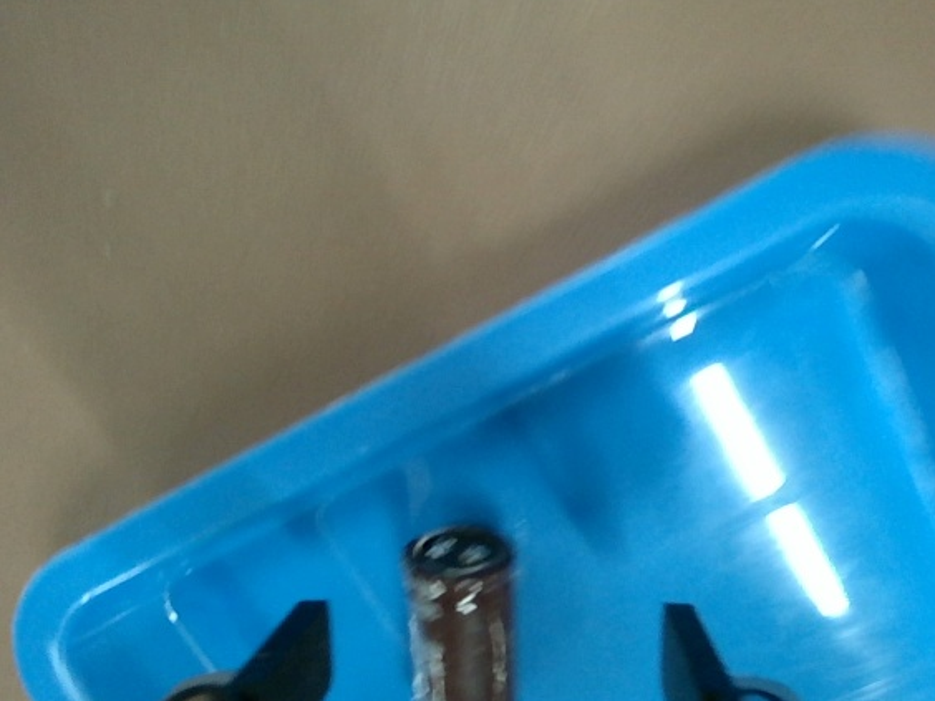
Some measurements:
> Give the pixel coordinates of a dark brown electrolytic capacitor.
(461, 662)
